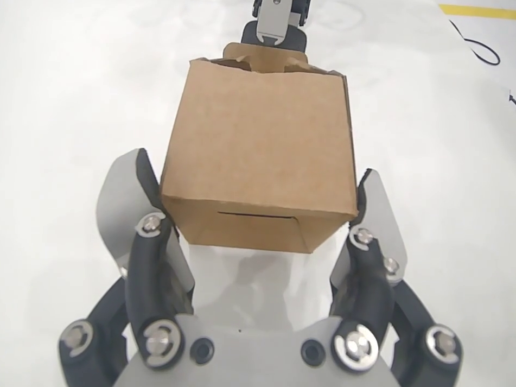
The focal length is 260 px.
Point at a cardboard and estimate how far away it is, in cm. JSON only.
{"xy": [260, 171], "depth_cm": 10.1}
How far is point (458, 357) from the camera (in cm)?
6.6
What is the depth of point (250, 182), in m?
0.098
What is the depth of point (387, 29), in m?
0.305
